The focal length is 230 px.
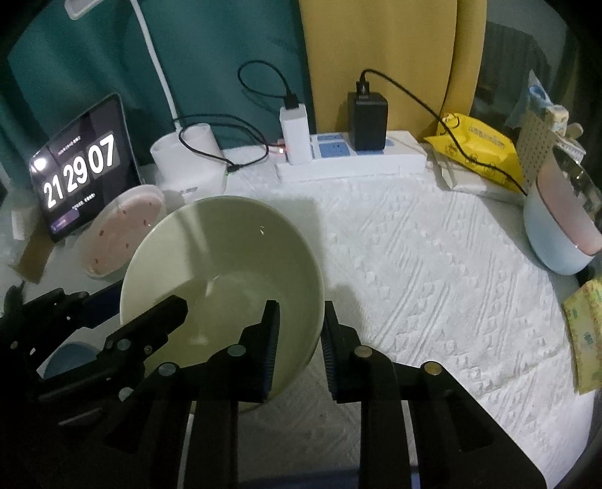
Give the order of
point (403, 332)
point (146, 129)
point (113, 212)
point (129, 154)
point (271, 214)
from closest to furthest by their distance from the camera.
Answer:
point (271, 214) → point (403, 332) → point (113, 212) → point (129, 154) → point (146, 129)

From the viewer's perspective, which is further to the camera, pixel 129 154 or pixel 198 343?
pixel 129 154

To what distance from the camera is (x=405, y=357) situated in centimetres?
14.1

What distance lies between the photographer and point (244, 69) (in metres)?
0.231

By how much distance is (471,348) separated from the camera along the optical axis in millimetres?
131

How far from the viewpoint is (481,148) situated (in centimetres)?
19.1

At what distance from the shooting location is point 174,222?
134 millimetres

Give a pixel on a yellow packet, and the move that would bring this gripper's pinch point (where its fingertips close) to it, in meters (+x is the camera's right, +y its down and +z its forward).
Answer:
(478, 150), offset (0.209, -0.147, 0.063)

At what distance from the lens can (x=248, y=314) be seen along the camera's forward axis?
0.153m

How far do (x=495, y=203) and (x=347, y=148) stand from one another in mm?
206

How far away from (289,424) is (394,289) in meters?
0.132

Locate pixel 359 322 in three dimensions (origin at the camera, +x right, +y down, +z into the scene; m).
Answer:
(0.046, 0.059, 0.164)

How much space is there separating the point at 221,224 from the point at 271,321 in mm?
76

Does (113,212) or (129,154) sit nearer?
(113,212)

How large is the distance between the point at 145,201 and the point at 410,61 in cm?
35.4

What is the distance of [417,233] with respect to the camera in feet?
0.671

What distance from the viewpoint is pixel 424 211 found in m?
0.219

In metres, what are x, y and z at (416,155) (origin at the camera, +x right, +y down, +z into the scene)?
(0.144, -0.110, 0.240)
